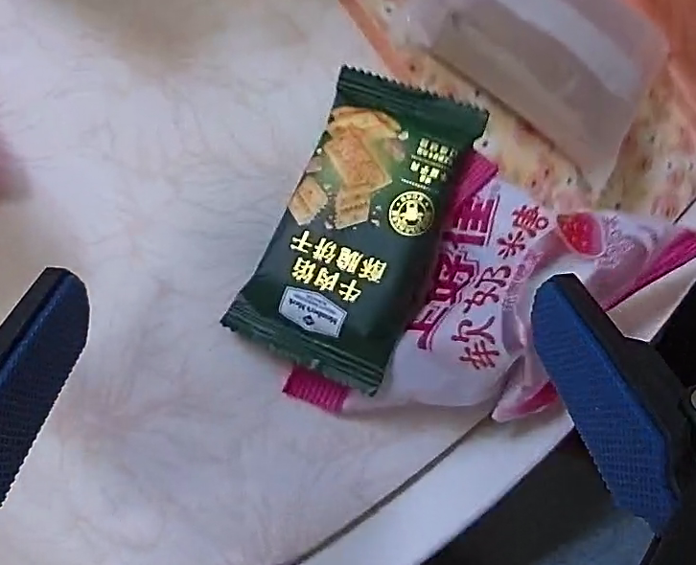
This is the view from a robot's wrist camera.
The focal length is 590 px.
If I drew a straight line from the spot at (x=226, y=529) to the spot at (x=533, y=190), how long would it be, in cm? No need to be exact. roughly 17 centimetres
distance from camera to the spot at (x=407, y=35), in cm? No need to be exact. 21 centimetres, roughly.
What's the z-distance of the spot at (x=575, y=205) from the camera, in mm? Somewhere near 225 millimetres.
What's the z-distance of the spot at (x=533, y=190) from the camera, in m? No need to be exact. The camera is 0.22 metres from the spot at (x=533, y=190).
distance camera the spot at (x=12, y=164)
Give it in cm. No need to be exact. I'd estimate 17 centimetres.
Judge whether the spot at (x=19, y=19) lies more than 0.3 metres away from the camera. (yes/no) no
